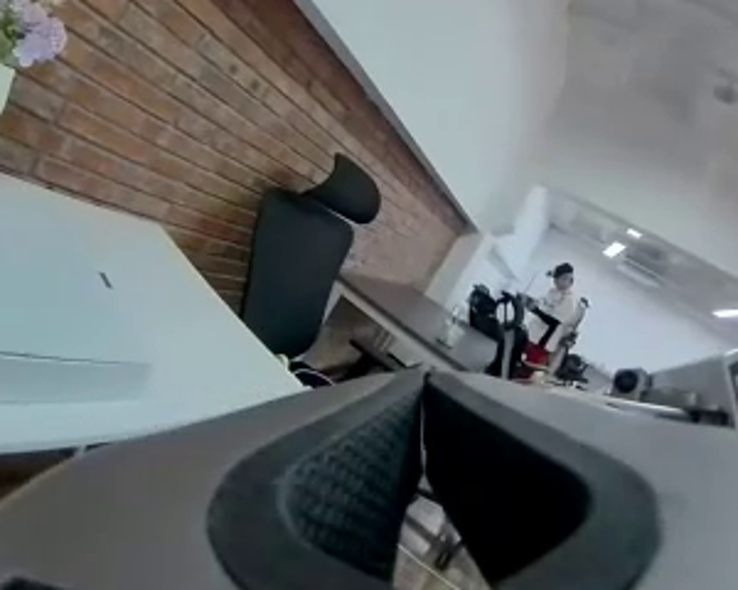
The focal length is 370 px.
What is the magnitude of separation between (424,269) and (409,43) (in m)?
1.930

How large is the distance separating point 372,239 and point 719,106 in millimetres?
2835

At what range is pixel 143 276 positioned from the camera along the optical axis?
717mm

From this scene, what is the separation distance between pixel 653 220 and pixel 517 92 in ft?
5.772

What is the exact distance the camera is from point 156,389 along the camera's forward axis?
19.65 inches

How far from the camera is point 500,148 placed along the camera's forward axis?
2.309 metres

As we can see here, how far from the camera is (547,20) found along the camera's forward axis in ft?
5.700

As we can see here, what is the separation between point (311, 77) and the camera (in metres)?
1.021

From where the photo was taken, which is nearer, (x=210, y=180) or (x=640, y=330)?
(x=210, y=180)

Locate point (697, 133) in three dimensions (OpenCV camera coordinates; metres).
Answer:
(2.869, -1.249, 2.300)

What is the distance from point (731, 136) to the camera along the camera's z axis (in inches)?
83.06

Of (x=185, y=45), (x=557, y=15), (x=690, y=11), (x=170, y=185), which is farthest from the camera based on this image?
(x=557, y=15)

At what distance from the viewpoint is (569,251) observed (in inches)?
182.54

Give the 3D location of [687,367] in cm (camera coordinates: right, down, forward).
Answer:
(18.7, 5.6, 18.5)

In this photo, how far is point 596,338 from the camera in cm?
457.9

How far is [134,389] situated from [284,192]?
0.791 m

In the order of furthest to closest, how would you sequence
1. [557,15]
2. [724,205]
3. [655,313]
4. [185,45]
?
[655,313], [724,205], [557,15], [185,45]

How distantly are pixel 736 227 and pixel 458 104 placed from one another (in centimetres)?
285.3

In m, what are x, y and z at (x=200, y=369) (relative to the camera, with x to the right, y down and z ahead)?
(-0.266, 0.126, 0.600)

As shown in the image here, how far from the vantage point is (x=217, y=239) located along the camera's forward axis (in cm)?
116.7

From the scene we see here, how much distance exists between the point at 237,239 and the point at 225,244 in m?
0.047

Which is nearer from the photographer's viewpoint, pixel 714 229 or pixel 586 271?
pixel 714 229
